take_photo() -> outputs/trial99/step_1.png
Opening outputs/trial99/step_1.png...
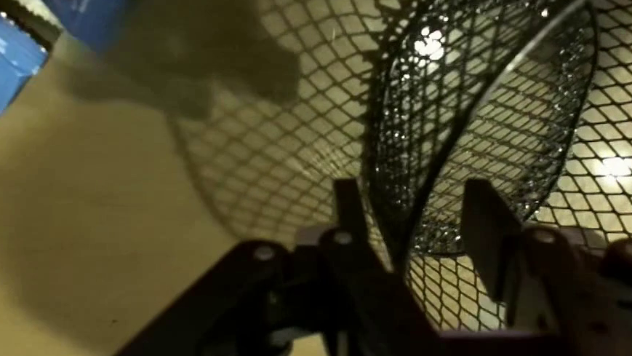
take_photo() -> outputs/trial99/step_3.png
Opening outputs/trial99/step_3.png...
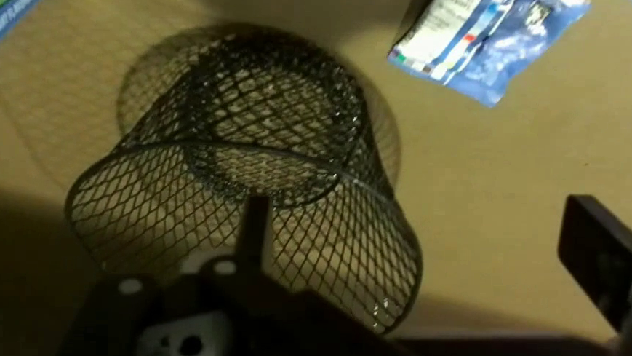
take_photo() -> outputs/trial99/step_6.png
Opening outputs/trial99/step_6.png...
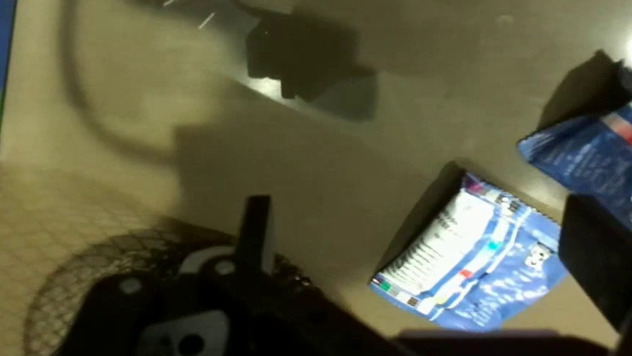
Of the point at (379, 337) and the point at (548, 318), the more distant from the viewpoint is the point at (548, 318).
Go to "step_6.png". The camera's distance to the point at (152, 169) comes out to twenty-four centimetres.
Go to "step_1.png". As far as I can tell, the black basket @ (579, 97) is twenty-six centimetres from the camera.
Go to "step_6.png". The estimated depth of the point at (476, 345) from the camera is ten centimetres.
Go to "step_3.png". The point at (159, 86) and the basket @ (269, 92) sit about seven centimetres from each other.
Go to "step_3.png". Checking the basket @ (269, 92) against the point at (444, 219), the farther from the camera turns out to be the point at (444, 219).
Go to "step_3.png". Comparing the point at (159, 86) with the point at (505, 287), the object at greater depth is the point at (505, 287).
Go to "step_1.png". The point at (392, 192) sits twenty-three centimetres from the camera.
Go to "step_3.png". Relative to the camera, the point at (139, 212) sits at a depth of forty-one centimetres.
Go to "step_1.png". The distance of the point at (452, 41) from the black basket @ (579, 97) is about eight centimetres.
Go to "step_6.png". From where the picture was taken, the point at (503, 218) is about twenty-three centimetres away.
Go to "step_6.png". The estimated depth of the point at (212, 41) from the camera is twenty-one centimetres.
